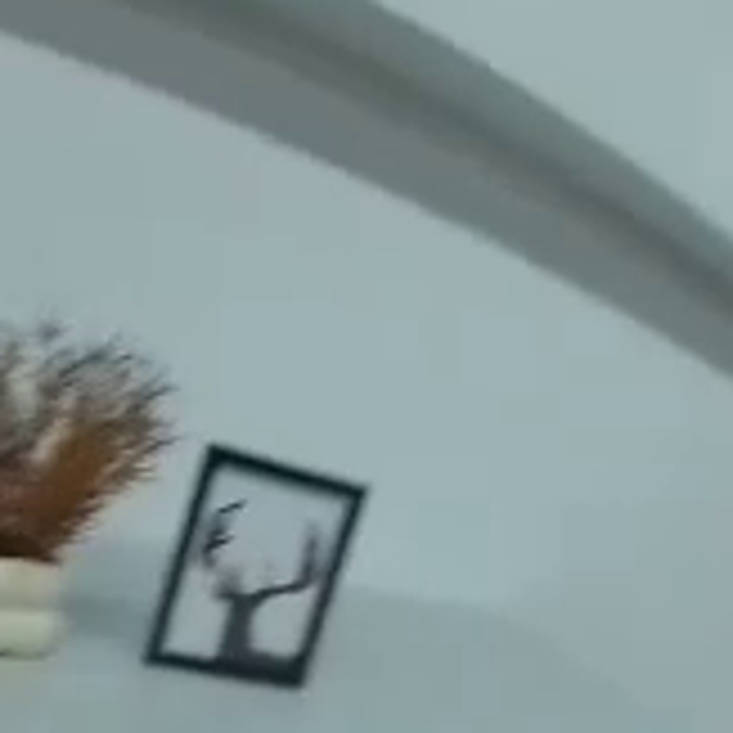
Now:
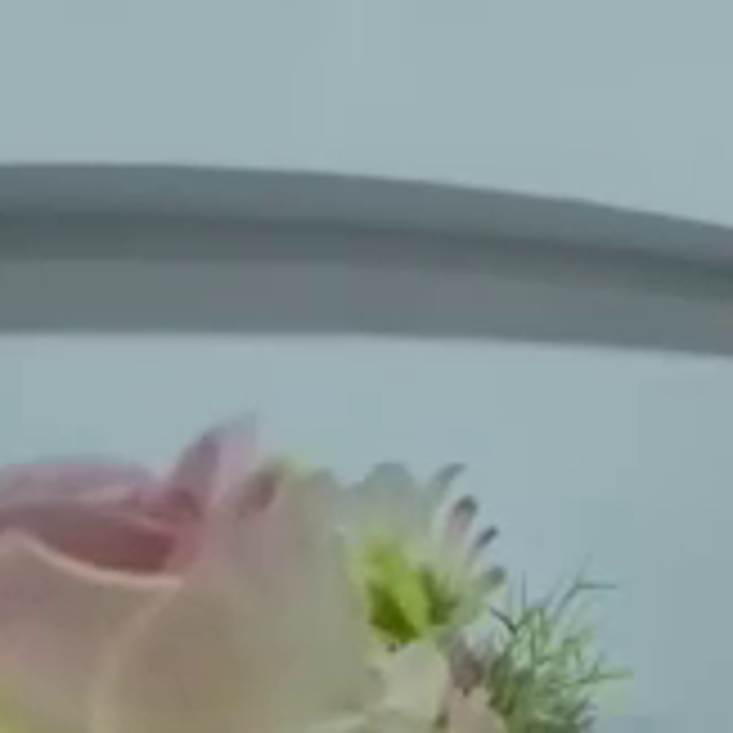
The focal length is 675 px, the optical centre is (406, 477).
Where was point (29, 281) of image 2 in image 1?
[142, 30]
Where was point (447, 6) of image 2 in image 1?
out of view
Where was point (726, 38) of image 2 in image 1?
out of view
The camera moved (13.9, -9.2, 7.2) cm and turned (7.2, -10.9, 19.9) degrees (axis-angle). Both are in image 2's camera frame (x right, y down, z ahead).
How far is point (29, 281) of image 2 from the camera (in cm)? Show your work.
Match in image 1: (142, 30)
Lens distortion: too large to triangulate
Depth ~ 76.9 cm
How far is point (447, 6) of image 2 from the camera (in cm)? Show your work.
Match in image 1: out of view, so can't triangulate
Depth ~ 77.7 cm
